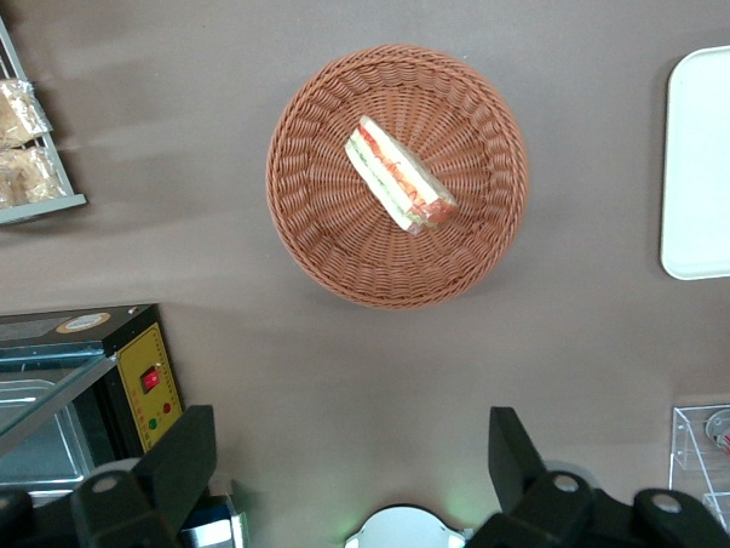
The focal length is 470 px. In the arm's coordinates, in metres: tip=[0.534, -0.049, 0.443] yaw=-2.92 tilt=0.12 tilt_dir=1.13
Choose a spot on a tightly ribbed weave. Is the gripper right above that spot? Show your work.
Tightly ribbed weave: pixel (315, 245)
Spot straight below the gripper: (404, 214)
Gap right in the picture ~ -0.108 m
Gap up in the picture ~ -0.034 m
Picture right, in the arm's axes = (cos(yaw), sin(yaw)) = (cos(-2.92), sin(-2.92)) = (-0.976, -0.220)
Picture up, in the arm's axes = (-sin(yaw), cos(yaw)) = (0.220, -0.976)
Move = gap right * picture right + gap up * picture up = -0.108 * (-0.976, -0.220) + (-0.034) * (0.220, -0.976) = (0.098, 0.057) m
Goal = tip + move = (0.534, -0.049) + (0.098, 0.057) = (0.632, 0.008) m
Distance to move = sqrt(0.098**2 + 0.057**2) = 0.113 m
Lined up (within 0.02 m)? 0.113 >= 0.02, so no
